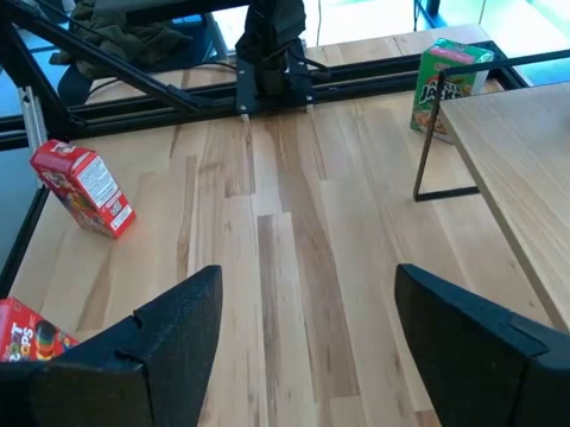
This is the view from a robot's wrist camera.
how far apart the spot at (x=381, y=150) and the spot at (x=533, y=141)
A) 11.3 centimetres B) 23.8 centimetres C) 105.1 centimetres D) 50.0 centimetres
B
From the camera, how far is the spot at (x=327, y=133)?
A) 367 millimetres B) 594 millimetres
B
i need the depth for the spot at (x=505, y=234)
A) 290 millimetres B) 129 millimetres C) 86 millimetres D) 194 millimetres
A
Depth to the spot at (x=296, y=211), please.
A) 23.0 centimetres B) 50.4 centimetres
B
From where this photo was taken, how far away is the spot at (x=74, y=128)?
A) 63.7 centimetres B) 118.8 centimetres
A
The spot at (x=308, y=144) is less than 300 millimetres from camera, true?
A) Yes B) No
B
